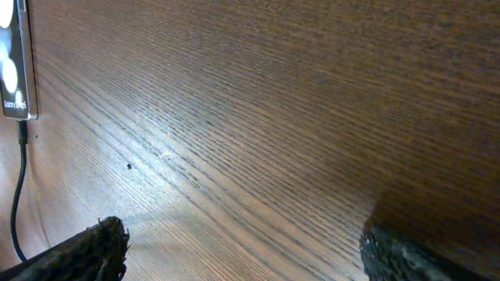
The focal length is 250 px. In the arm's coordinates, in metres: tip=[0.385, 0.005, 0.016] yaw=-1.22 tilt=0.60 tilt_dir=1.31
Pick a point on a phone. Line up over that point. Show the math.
Phone: at (18, 90)
Going straight down, the gripper lands at: (278, 207)
Error right in the picture ~ -0.287 m
Error up in the picture ~ 0.068 m
Picture right, in the arm's axes = (cos(yaw), sin(yaw)) = (cos(-1.22), sin(-1.22)) = (0.344, -0.939)
Picture up, in the arm's axes = (-sin(yaw), cos(yaw)) = (0.939, 0.344)
Move = error right * picture right + error up * picture up = -0.287 * (0.344, -0.939) + 0.068 * (0.939, 0.344) = (-0.035, 0.293) m
New position = tip + move = (0.385, 0.005) + (-0.035, 0.293) = (0.350, 0.298) m
Length of the move = sqrt((-0.035)**2 + 0.293**2) = 0.295 m
Lined up before moving (within 0.02 m)? 0.295 >= 0.02, so no
